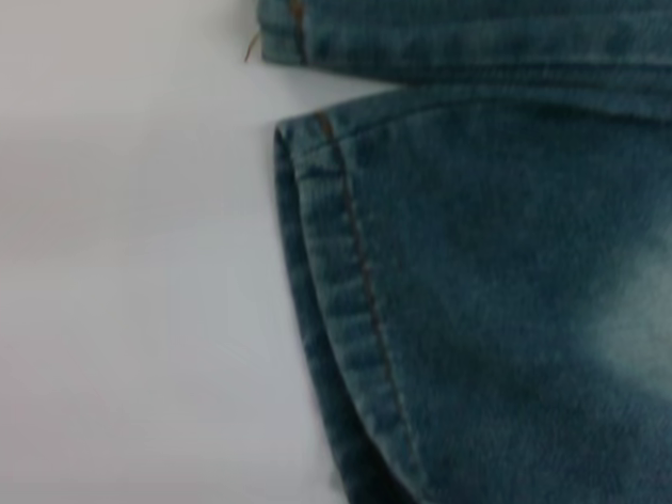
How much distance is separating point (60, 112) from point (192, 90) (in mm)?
43

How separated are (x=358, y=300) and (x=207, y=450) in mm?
65

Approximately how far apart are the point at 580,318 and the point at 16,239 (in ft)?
0.576

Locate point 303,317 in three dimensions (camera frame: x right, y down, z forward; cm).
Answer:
(-1.0, 2.0, 20.1)

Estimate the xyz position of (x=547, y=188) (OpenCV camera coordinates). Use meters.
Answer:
(0.064, -0.019, 0.199)

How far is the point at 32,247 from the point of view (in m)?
0.206

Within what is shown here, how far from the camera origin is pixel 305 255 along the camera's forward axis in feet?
0.667

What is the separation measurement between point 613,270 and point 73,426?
0.169m

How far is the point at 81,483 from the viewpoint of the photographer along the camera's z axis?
0.647 feet

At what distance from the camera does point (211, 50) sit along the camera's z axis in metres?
0.213

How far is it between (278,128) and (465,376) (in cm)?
9.5

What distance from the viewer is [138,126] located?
0.210 m

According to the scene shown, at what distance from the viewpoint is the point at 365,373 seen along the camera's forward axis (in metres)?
0.198

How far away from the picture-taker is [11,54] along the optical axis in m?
0.215

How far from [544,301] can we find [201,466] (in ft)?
0.376

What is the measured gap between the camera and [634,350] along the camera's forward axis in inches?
7.60

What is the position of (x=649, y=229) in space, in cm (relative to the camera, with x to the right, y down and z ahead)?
(9.2, -0.7, 19.4)

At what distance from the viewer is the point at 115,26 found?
215mm
